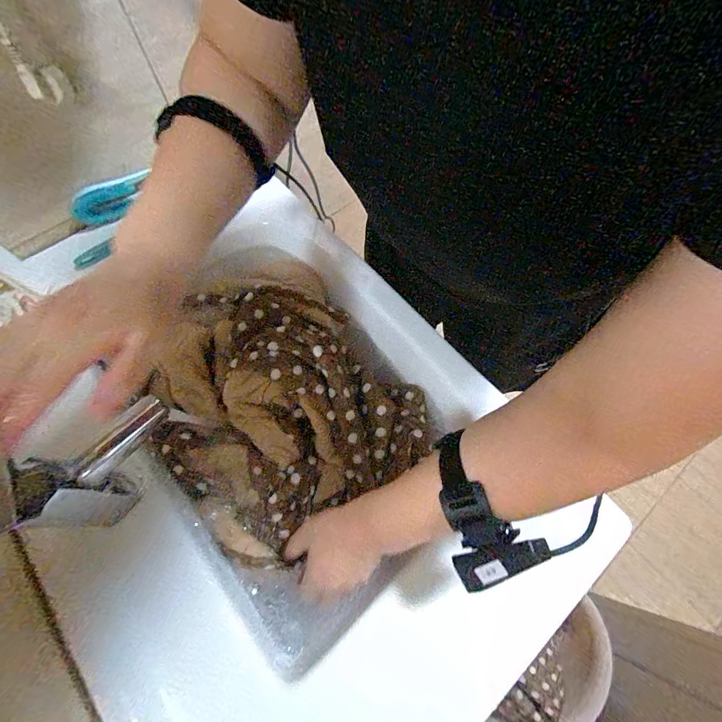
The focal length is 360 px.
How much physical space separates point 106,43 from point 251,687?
0.746 meters

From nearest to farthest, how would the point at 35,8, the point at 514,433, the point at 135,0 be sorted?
1. the point at 514,433
2. the point at 35,8
3. the point at 135,0

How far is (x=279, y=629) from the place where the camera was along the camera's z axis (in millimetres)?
395

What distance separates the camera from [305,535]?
37.2 centimetres

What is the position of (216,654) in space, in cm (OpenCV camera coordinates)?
(-15.2, 30.7, 37.9)

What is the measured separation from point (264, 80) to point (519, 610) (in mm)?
574

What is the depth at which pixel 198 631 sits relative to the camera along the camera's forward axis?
0.390 metres

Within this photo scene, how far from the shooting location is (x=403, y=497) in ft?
1.030

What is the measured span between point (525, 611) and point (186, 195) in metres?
0.519

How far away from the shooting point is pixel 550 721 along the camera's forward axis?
62.3 centimetres

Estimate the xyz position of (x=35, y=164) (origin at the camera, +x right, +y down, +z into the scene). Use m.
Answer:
(-0.417, -0.251, 0.464)

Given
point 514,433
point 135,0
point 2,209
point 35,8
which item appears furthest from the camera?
point 2,209

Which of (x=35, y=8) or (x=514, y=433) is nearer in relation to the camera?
(x=514, y=433)

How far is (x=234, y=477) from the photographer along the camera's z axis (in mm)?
461

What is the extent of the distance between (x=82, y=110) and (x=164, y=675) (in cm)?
64.8

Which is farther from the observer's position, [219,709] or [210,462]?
[210,462]

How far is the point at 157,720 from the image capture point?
1.112 ft

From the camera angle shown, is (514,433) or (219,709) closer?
(514,433)

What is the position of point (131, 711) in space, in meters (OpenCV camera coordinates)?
(-0.216, 0.329, 0.340)

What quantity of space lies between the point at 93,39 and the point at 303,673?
29.06 inches

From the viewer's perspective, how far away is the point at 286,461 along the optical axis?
0.450m

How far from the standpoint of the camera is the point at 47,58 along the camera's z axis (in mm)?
400

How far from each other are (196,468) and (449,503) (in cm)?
33.5
